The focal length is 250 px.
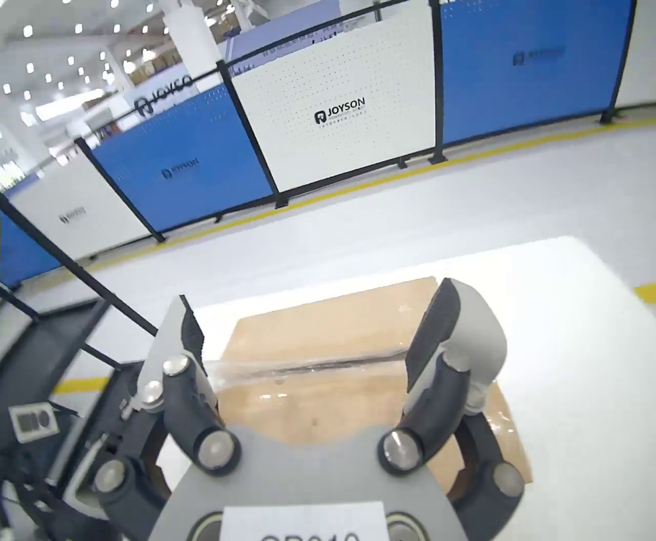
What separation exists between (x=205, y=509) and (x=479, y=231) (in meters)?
1.696

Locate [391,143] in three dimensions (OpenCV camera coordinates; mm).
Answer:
(619, -1106, 2049)

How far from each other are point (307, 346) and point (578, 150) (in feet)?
8.341

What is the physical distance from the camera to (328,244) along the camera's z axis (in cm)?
174.0

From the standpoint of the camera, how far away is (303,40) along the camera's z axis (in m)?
1.606

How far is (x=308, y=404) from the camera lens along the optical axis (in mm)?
287

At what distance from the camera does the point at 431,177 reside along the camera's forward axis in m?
1.925

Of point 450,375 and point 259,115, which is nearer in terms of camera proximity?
point 450,375

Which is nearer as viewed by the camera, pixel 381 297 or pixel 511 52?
pixel 381 297

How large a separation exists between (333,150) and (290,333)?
6.883 feet

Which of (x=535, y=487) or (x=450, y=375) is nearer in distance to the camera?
(x=450, y=375)

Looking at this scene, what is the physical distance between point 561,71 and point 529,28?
436mm

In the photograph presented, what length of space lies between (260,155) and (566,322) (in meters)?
2.255

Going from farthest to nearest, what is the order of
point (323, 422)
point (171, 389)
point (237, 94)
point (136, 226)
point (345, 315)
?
point (136, 226)
point (237, 94)
point (345, 315)
point (323, 422)
point (171, 389)

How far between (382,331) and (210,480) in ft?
0.915

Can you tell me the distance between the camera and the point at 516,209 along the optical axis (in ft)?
4.728

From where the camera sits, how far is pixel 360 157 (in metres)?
2.135

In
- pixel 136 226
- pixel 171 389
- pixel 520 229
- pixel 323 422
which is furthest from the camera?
pixel 136 226

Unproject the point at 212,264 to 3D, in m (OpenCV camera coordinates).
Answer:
(-0.874, -0.067, 2.017)

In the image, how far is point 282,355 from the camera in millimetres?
336

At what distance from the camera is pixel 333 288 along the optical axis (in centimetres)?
61.4

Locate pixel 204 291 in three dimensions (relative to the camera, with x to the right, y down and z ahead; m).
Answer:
(-0.833, 0.141, 1.797)

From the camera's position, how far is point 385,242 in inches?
62.59
